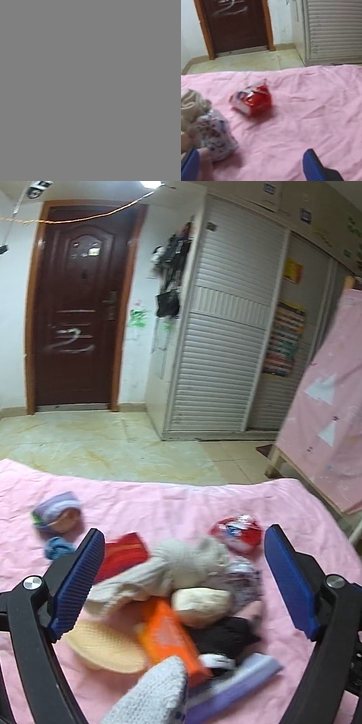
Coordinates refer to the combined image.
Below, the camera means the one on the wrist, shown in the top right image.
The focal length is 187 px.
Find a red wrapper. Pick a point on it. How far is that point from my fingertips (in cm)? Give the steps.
Where the fingertips would meet: pixel (252, 158), depth ≈ 12.9 cm
Red wrapper: pixel (252, 100), depth ≈ 24.4 cm
Ahead = object depth - fingertip depth = 24.4 - 12.9 = 11.5 cm
Right of the fingertips ≈ 0.2 cm
Down from the fingertips ≈ -4.5 cm
Distance = √(ahead² + right² + down²) = √(11.5² + 0.2² + (-4.5)²) = 12.4 cm
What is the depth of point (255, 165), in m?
0.19
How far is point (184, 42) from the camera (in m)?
2.34
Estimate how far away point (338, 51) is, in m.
1.77
